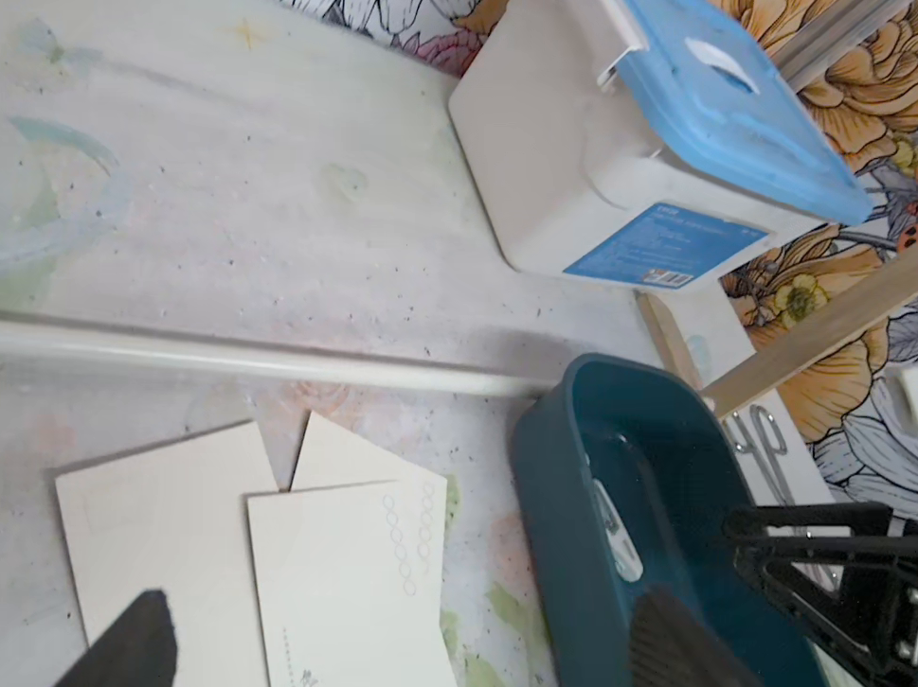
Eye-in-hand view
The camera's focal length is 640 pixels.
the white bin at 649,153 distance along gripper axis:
33.7 cm.
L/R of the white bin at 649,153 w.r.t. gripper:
Right.
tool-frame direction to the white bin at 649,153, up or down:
Down.
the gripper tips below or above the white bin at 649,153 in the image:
Below.
